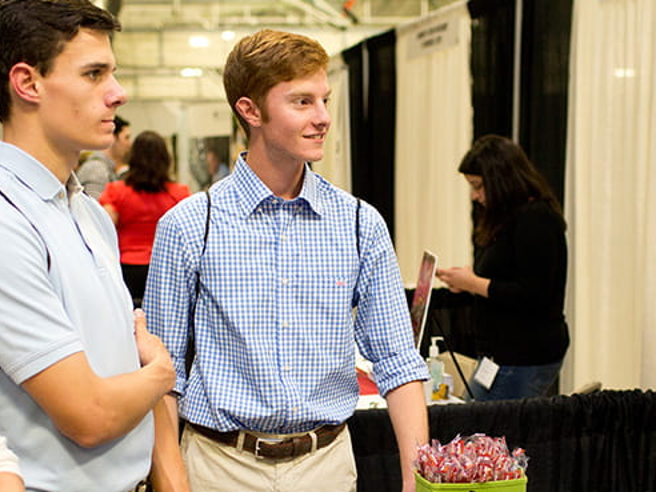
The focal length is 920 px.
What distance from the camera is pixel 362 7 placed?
35.9 ft

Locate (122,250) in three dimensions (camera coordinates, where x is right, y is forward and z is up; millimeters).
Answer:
(-1169, 5328, -23)

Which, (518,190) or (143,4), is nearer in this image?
(518,190)

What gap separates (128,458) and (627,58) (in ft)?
10.8

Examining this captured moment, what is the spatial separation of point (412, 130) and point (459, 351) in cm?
292

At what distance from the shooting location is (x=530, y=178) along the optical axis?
345 cm

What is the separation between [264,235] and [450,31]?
4676 millimetres

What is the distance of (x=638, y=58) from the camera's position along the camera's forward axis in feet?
13.1

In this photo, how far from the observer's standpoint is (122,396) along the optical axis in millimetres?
1355

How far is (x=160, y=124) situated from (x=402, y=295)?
13.7m

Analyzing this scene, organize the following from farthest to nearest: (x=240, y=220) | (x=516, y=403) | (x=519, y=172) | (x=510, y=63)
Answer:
(x=510, y=63), (x=519, y=172), (x=516, y=403), (x=240, y=220)

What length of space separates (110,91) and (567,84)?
11.1ft

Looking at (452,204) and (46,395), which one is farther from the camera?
(452,204)

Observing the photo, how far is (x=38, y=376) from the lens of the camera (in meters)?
1.30

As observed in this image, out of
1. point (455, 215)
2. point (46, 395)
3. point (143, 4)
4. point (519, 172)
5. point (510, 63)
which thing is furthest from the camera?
point (143, 4)

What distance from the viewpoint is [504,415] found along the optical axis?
271 cm

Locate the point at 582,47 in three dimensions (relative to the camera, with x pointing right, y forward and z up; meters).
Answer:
(1.21, 4.30, 0.95)

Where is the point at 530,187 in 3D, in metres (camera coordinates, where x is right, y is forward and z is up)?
(0.77, 3.45, 0.22)

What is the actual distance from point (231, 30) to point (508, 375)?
10671 millimetres

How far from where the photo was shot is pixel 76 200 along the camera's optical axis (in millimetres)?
1515

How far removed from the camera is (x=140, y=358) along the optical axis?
1.50 m

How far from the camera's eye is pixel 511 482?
1.36m

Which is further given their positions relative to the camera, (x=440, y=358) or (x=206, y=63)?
(x=206, y=63)
